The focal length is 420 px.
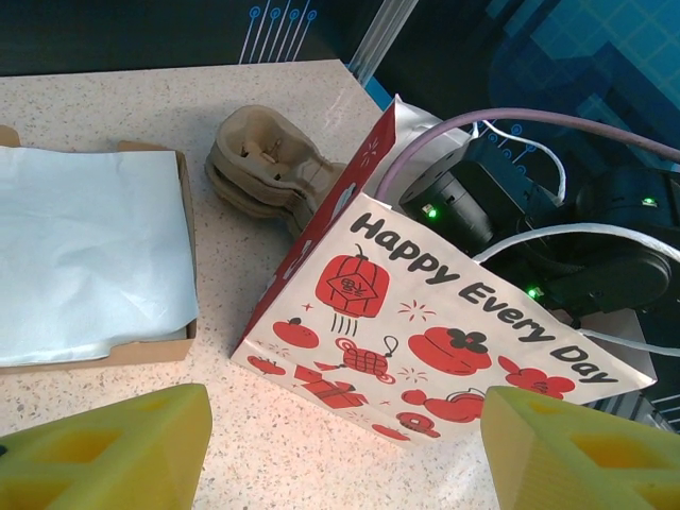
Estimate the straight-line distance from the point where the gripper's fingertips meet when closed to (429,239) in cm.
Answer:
13.9

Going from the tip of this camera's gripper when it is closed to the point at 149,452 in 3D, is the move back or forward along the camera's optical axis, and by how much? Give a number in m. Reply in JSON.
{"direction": "back", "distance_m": 0.026}

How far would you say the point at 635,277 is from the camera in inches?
8.24

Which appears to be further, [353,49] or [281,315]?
[353,49]

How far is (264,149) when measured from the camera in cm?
48.8

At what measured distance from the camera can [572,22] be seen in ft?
1.897

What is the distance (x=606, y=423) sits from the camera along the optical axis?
0.232 ft

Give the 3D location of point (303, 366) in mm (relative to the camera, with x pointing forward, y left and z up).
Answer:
(365, 32, -98)

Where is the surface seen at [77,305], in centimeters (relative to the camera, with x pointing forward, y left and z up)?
(33.5, 21.5, -4.2)

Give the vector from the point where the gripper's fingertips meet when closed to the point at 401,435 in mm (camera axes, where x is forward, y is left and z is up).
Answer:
(317, -60, -146)

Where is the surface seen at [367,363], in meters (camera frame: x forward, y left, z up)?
(0.330, -0.022, -0.087)

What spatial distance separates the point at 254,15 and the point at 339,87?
20.0 cm

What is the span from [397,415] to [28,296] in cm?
32.7

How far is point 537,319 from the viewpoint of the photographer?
236 mm

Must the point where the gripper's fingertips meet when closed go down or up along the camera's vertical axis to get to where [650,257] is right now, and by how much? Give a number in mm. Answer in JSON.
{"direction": "up", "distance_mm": 33}

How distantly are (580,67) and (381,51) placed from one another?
0.357 metres

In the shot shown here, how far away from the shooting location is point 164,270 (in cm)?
38.4

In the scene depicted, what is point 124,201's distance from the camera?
0.403 m

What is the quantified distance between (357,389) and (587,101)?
537 mm

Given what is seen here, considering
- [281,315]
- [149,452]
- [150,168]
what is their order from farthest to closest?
[150,168], [281,315], [149,452]

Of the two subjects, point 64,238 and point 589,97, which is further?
point 589,97

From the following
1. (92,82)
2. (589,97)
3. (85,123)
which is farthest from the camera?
(589,97)

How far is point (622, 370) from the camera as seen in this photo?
0.794 feet

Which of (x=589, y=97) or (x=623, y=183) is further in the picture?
(x=589, y=97)

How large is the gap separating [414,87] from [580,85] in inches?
11.40

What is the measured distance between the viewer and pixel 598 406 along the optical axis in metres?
0.611

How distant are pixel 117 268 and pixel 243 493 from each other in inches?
8.79
